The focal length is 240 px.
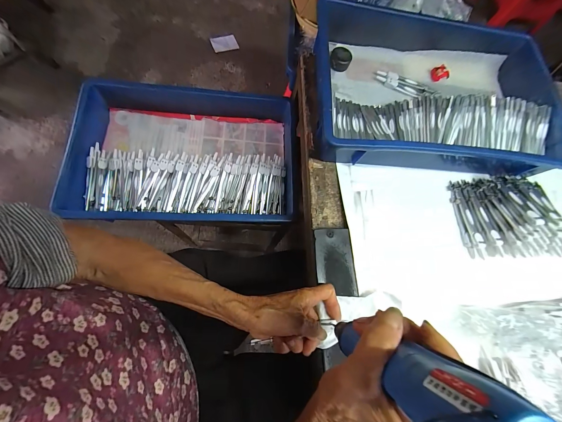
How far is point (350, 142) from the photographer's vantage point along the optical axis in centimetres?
31.9

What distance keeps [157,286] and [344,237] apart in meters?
0.247

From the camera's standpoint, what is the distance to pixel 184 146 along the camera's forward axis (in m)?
0.565

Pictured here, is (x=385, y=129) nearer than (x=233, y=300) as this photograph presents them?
No

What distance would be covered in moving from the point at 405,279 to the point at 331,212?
0.144 metres

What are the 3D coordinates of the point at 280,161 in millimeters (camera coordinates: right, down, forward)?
(-1, -107, 521)

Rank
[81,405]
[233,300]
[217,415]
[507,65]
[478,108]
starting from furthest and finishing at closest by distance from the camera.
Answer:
1. [507,65]
2. [478,108]
3. [217,415]
4. [233,300]
5. [81,405]

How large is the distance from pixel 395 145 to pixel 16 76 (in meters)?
1.799

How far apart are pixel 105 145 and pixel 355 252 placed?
0.570 metres

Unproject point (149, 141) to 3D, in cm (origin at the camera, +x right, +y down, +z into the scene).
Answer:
(-30.9, -16.3, 56.6)

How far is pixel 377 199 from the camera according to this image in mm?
380

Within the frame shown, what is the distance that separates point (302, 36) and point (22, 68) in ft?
5.014

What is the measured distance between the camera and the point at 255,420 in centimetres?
33.7

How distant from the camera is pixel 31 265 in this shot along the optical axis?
20.8 cm

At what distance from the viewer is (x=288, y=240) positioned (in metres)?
0.548

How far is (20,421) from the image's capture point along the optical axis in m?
0.146

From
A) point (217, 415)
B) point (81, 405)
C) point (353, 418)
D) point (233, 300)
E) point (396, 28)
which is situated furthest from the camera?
point (396, 28)

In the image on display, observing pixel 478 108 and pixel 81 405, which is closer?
pixel 81 405

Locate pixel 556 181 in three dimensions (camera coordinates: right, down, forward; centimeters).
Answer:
(52.8, -5.7, 46.4)

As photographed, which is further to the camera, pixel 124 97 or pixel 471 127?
pixel 124 97

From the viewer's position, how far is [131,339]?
26.1 centimetres

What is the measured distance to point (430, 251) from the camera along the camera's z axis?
0.376 m

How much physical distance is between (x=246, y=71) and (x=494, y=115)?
1.190 meters
